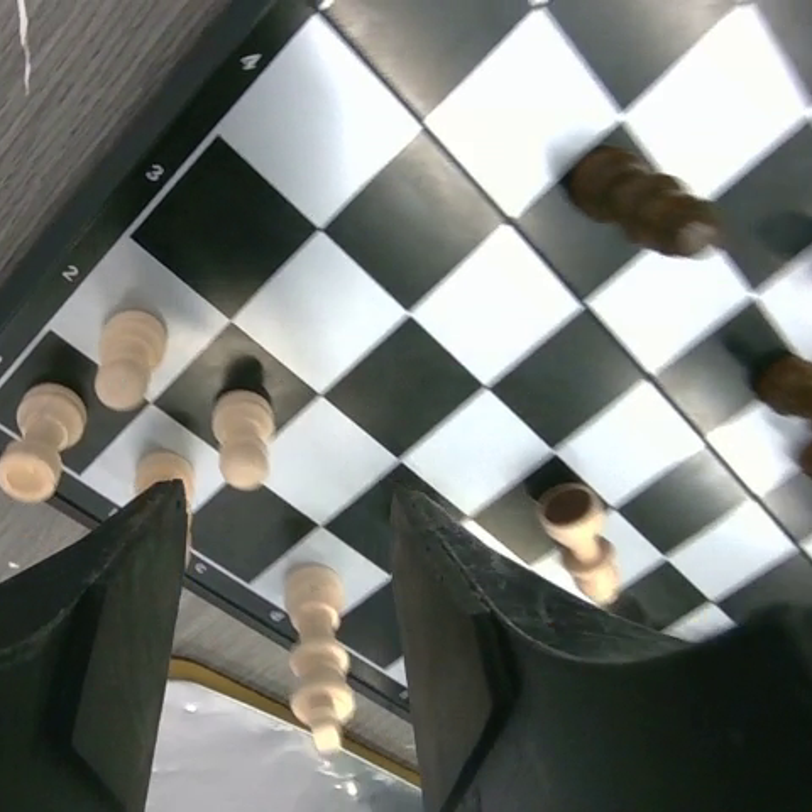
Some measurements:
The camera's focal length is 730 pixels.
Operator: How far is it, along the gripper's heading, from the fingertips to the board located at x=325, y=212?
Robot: Approx. 6.2 cm.
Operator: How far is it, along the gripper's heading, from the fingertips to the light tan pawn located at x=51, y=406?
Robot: Approx. 3.5 cm.
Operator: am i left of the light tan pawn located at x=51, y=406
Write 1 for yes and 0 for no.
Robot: 0
